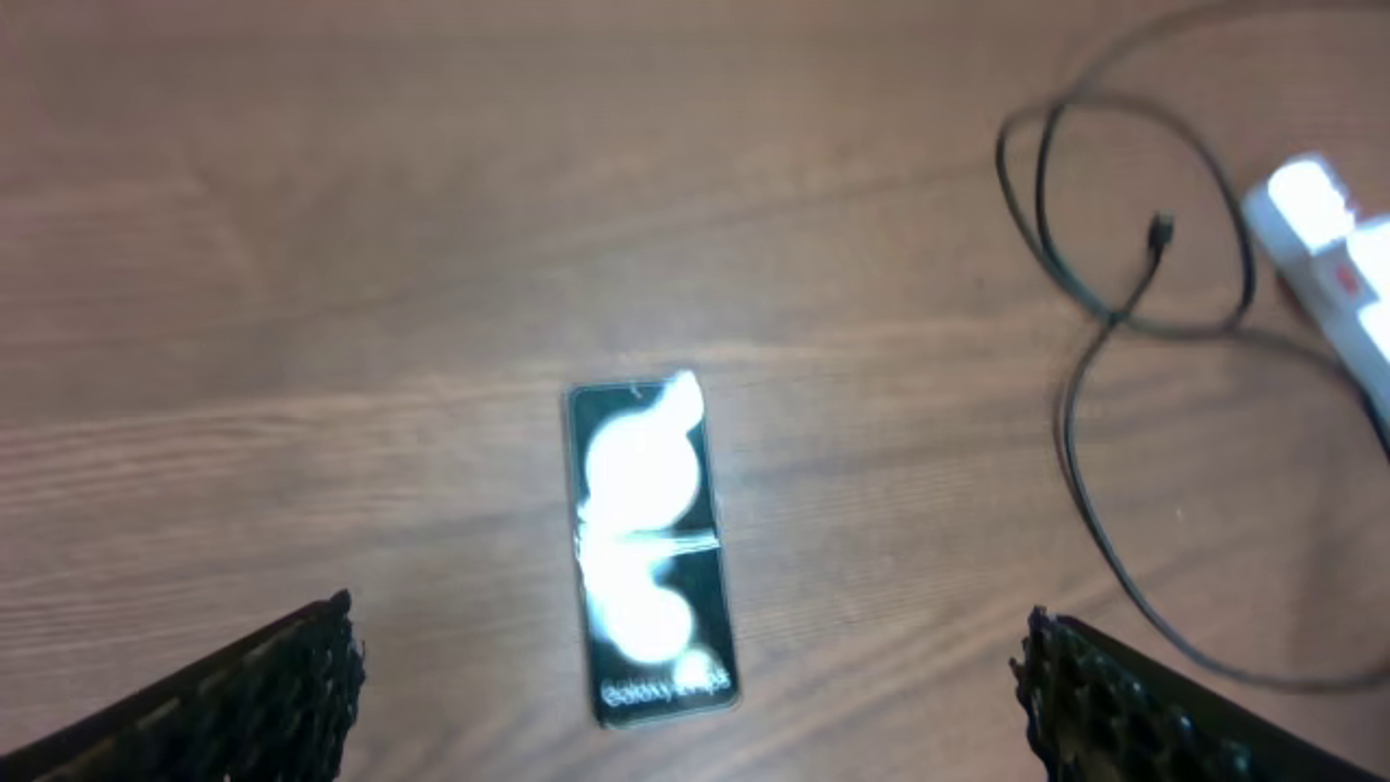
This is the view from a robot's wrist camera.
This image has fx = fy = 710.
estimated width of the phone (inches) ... 2.9
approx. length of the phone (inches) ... 6.5
